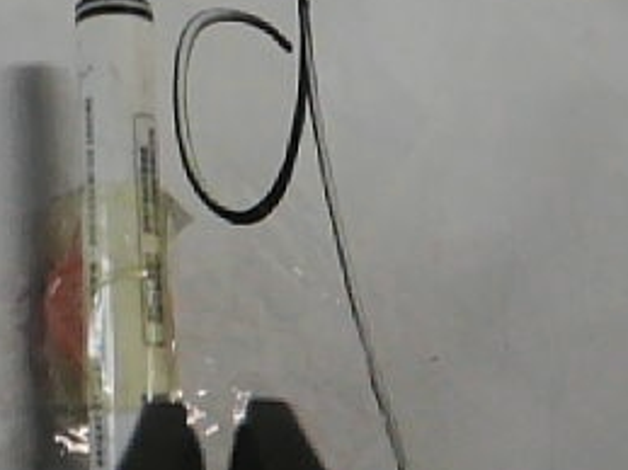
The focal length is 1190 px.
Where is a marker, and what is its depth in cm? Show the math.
Position in the image: (132, 371)
Opposite edges: (83, 239), (166, 236)
Size in pixels = √((166 - 83)² + (239 - 236)²) = 83 px
Real size ≈ 1.6 cm
Distance = focal length · real size / size in pixels = 1190 · 1.6 / 83 = 22.9 cm
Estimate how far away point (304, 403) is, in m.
0.275
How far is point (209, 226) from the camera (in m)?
0.268
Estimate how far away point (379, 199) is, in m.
0.317
